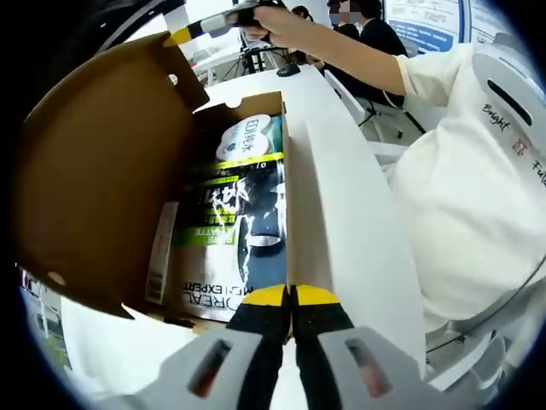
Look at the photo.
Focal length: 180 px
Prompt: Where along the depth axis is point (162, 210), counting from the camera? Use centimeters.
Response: ~17.3cm

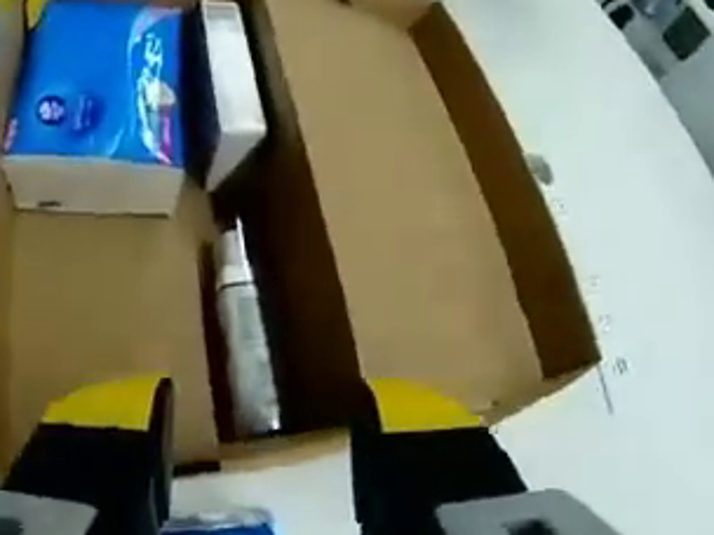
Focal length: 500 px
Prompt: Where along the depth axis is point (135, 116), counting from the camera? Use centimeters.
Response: ~23.0cm

